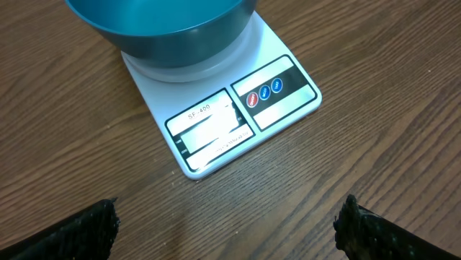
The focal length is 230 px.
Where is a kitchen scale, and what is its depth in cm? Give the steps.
Location: (225, 101)
Edge pixels: (154, 119), (285, 46)
Apparent span = √((285 − 154)² + (119 − 46)²) = 150 px
True span ≈ 15.0 cm
Distance from the camera = focal length × true span / apparent span = 230 × 15.0 / 150 = 23.0 cm
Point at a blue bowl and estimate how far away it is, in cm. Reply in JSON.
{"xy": [171, 32], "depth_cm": 15.2}
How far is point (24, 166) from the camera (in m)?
0.234
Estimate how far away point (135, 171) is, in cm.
22.6
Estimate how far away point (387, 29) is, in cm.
26.8
